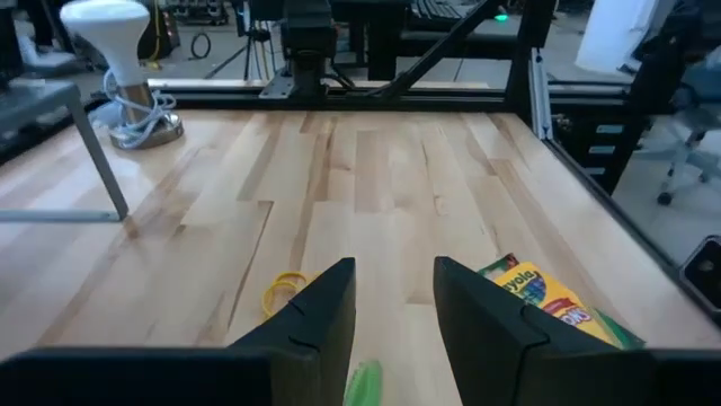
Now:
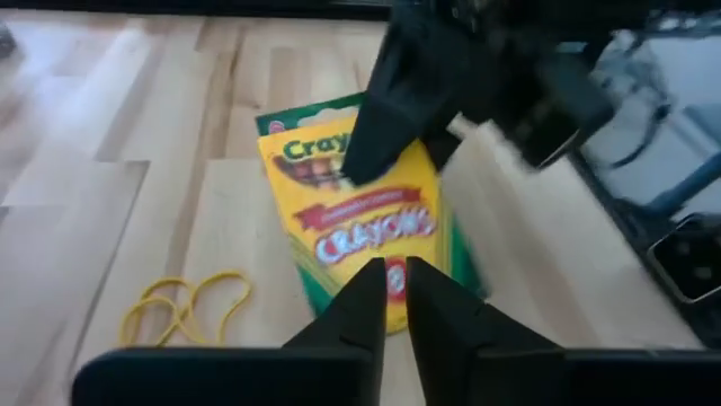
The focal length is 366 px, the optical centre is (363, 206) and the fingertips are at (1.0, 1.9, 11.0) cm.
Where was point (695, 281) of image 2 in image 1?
[720, 291]
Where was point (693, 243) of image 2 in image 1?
[714, 260]
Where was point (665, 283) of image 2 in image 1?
[698, 299]
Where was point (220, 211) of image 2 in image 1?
[324, 233]
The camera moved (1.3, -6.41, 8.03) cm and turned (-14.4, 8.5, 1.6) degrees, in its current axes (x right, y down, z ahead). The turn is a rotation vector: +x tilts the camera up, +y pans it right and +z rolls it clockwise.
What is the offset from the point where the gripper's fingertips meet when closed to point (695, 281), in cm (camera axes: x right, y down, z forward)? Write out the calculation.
Match in image 1: (720, 291)
Lens distortion: small
Without the rotation = (720, 291) rotated by (14.4, -8.5, -1.6) degrees = (622, 185)
Disparity in y = 185 - 281 = -96 px
Pixels from centre = 185 - 206 = -21 px
Depth = (focal length * move down - pixels from centre * move ahead) / disparity = (366 * (-6.41) - (-21) * 8.03) / (-96) = (-2346.06 - (-168.63)) / (-96) = -2177.43 / (-96) = 22.7 cm
Right of the camera: about 20.9 cm
Down from the camera: about 4.7 cm
From the fingertips = (right, down, depth) - fingertips = (20.9, 4.7, 22.7) - (1.0, 1.9, 11.0) = (19.9, 2.8, 11.7) cm
If I closed now, would that point be between the fingertips? no
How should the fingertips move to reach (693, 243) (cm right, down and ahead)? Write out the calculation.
Match in image 1: (714, 260)
Lens distortion: small
Without the rotation = (714, 260) rotated by (14.4, -8.5, -1.6) degrees = (622, 158)
Disparity in y = 158 - 243 = -85 px
Pixels from centre = 158 - 206 = -48 px
Depth = (focal length * move down - pixels from centre * move ahead) / disparity = (366 * (-6.41) - (-48) * 8.03) / (-85) = (-2346.06 - (-385.44)) / (-85) = -1960.62 / (-85) = 23.1 cm
Right of the camera: about 21.1 cm
Down from the camera: about 2.3 cm
From the fingertips = (right, down, depth) - fingertips = (21.1, 2.3, 23.1) - (1.0, 1.9, 11.0) = (20.1, 0.4, 12.1) cm
If I closed now, would that point be between the fingertips? no
